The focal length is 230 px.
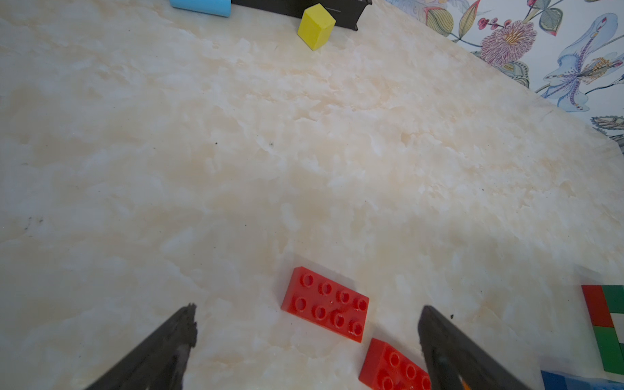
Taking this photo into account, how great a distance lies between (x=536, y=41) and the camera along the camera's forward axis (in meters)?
0.436

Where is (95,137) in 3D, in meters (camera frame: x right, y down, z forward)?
(-0.164, -0.041, 0.171)

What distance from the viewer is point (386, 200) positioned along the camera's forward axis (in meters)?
0.253

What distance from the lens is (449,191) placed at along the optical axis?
29.5 centimetres

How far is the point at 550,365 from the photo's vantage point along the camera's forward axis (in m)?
0.262

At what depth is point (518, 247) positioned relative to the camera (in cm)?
30.9

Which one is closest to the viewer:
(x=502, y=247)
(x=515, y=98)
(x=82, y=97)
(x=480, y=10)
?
(x=82, y=97)

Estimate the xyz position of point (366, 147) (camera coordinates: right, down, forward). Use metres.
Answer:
(0.062, -0.051, 0.267)

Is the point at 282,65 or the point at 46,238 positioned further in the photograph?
the point at 282,65

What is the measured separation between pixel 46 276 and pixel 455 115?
470 millimetres

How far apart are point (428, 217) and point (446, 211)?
33 mm

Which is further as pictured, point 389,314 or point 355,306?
point 389,314

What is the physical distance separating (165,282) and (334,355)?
137 millimetres

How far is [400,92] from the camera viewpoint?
1.063 feet

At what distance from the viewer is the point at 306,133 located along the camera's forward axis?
0.242 meters

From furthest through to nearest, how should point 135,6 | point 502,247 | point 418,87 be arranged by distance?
point 418,87 → point 502,247 → point 135,6

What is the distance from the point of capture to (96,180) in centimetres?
16.3

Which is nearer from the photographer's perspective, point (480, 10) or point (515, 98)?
point (480, 10)

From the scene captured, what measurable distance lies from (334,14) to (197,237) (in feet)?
1.008

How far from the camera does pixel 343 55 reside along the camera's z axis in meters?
0.304

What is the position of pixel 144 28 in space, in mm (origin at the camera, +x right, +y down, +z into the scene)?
(-160, -148, 212)

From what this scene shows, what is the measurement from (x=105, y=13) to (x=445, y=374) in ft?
1.120

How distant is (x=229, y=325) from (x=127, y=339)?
6.0 cm
